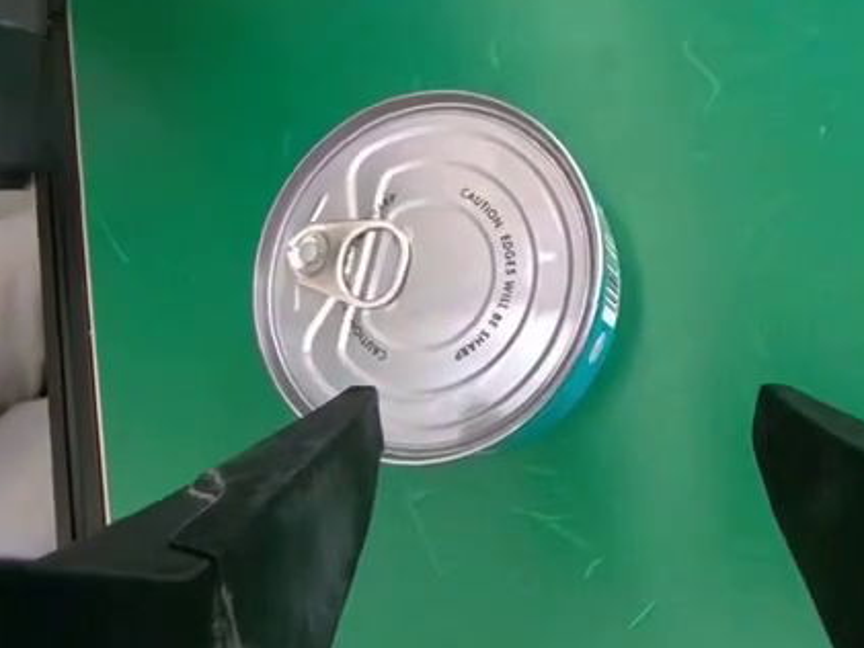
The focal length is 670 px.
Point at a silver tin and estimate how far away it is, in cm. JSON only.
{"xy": [432, 269], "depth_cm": 15.8}
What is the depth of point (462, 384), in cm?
15.0
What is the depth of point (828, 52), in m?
0.165
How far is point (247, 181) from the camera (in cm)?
21.5
